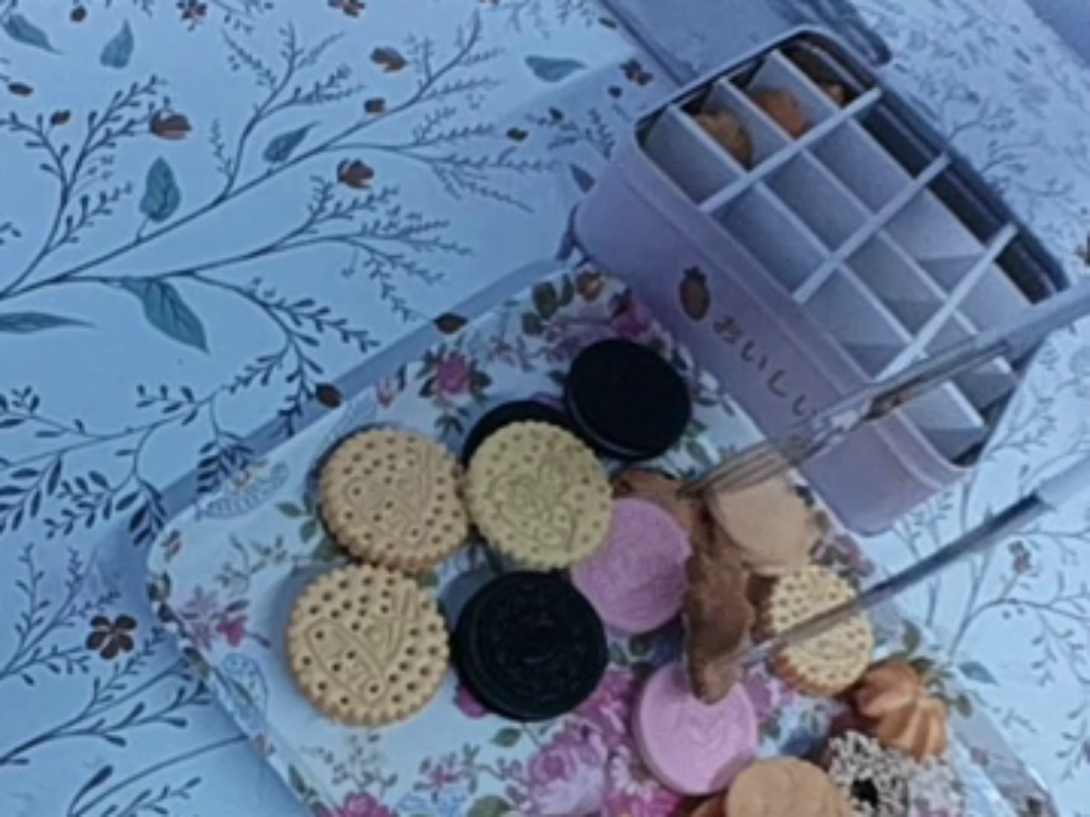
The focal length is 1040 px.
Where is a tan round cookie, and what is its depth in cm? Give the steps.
Pixel: (368, 630)
Edge pixels: (286, 646), (447, 646)
Size in pixels = 447 - 286 = 161 px
Physical size ≈ 4.7 cm
Depth = focal length · physical size / size in pixels = 1040 · 4.7 / 161 = 30.4 cm
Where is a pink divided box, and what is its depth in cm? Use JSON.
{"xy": [809, 271], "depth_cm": 35.9}
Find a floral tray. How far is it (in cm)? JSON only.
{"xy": [402, 794], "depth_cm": 29.1}
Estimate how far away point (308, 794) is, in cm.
27.1
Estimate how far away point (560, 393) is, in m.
0.360
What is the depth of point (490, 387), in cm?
35.4
